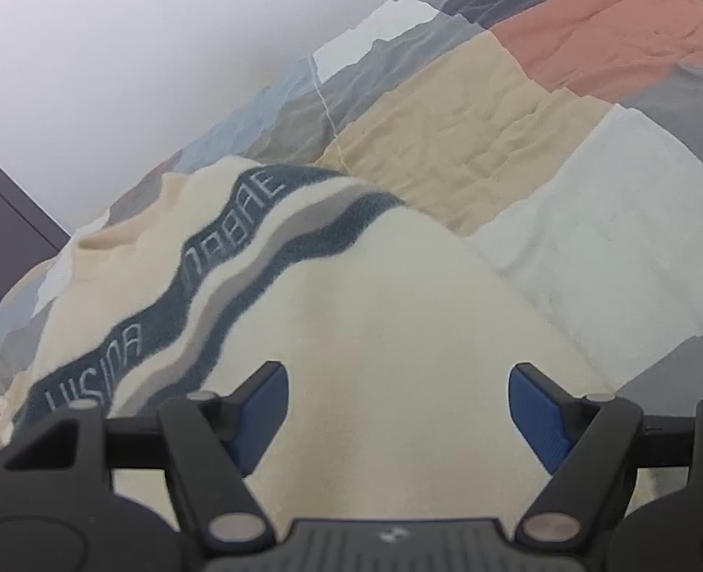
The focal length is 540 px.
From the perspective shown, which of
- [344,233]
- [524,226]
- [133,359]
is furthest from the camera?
[133,359]

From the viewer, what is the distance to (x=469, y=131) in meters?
0.403

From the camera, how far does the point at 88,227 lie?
886 mm

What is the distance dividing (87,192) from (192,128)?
35.3cm

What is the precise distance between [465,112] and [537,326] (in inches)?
9.16

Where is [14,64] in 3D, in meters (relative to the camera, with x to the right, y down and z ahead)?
(-0.841, -0.518, 1.062)

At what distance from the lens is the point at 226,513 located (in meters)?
0.063

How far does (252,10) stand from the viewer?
1.090 m

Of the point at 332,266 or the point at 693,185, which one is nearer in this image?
the point at 693,185

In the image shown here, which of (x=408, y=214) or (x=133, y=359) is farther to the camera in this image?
(x=133, y=359)

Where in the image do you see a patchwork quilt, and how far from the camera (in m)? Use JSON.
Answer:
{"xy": [677, 231], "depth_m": 0.231}

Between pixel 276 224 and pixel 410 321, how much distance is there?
135 millimetres

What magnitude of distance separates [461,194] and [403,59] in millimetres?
241

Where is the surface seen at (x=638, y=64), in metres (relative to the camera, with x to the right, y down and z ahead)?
(0.196, -0.151, 0.313)

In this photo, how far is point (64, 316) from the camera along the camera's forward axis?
0.509 meters

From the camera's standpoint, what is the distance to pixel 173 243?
20.63 inches

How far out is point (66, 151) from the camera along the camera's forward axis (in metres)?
1.233

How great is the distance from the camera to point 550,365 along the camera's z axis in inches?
9.29
